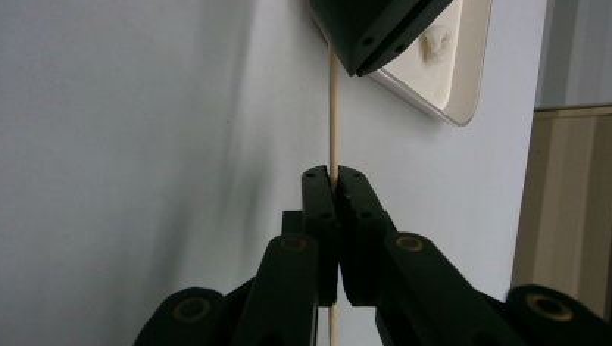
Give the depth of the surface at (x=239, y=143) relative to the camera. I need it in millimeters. Roughly 113 mm from the viewpoint.
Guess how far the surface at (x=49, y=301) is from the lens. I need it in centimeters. That's 7.8 cm.
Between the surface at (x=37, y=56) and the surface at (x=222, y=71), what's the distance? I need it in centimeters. Looks like 4.9 cm.
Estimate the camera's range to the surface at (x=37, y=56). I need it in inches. Its depth is about 2.9 in.
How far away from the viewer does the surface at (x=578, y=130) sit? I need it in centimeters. Close to 115.1 cm.
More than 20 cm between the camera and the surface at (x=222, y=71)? Nope
